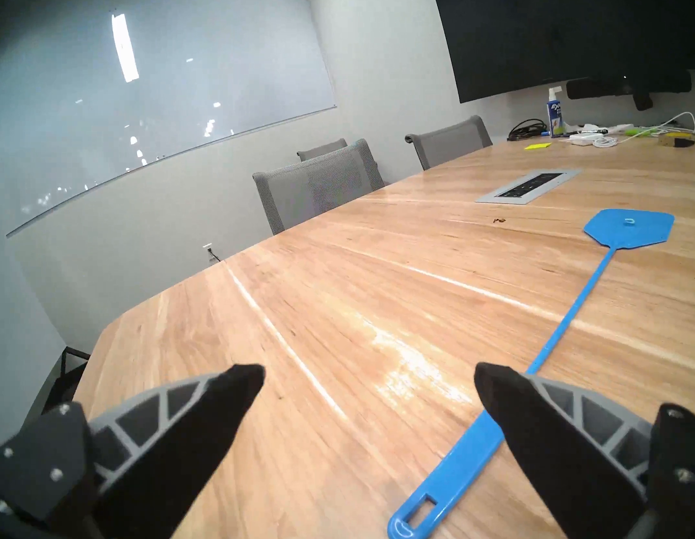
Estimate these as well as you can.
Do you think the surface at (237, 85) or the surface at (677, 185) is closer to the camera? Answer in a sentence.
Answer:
The nearer to the camera, of the surface at (237, 85) and the surface at (677, 185), is the surface at (677, 185).
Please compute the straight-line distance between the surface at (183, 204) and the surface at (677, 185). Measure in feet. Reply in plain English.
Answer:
Straight-line distance, the surface at (183, 204) to the surface at (677, 185): 8.7 feet.
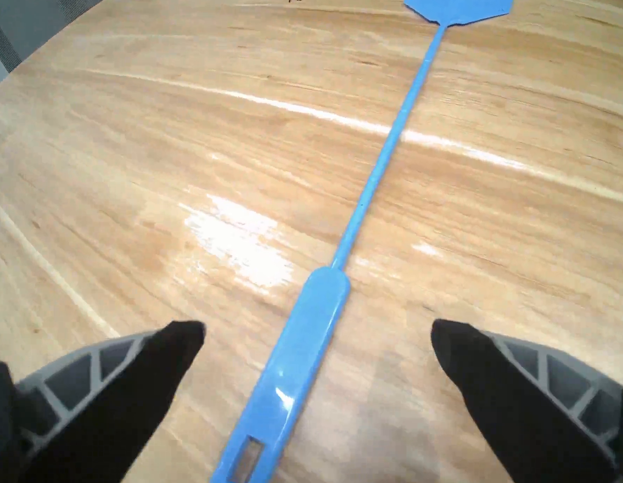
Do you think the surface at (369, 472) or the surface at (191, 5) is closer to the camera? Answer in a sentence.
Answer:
The nearer to the camera, of the surface at (369, 472) and the surface at (191, 5), is the surface at (369, 472).
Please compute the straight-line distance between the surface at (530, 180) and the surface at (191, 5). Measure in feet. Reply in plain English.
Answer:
Straight-line distance, the surface at (530, 180) to the surface at (191, 5): 1.7 feet.
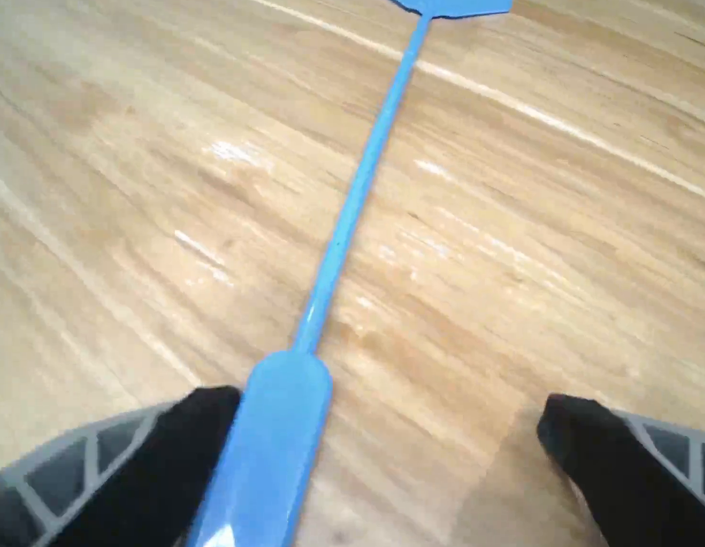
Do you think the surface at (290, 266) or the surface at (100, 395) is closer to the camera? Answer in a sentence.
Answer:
The nearer to the camera, of the surface at (290, 266) and the surface at (100, 395), is the surface at (100, 395).
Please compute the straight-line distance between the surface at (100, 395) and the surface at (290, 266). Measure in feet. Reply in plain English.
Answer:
Straight-line distance, the surface at (100, 395) to the surface at (290, 266): 0.2 feet.
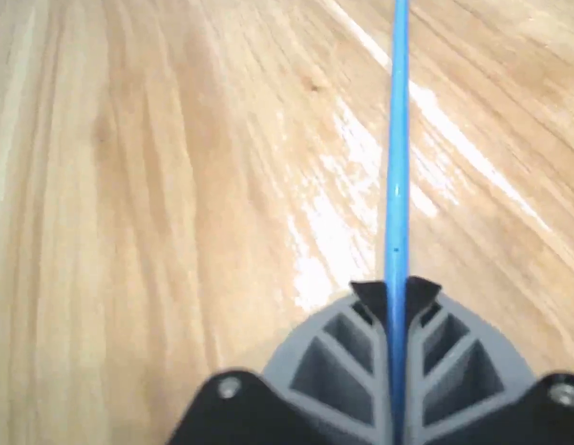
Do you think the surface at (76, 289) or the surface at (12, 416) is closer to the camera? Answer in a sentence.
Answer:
The nearer to the camera, of the surface at (76, 289) and the surface at (12, 416), is the surface at (12, 416).
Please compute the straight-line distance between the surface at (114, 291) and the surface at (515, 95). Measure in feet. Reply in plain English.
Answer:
Straight-line distance, the surface at (114, 291) to the surface at (515, 95): 0.5 feet.
